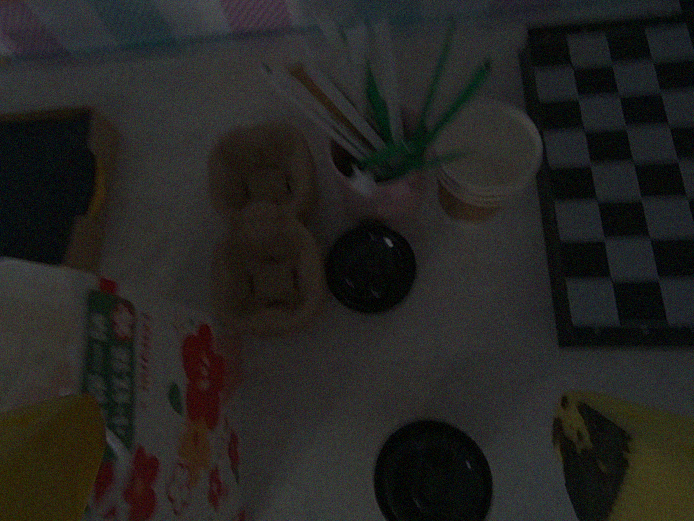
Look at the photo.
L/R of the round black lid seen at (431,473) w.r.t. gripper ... Right.
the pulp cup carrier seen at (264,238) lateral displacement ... Left by 0.06 metres.
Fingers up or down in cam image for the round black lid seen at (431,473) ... Down.
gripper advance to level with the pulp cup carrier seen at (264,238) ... 0.33 metres.
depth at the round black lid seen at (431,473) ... 0.34 metres.
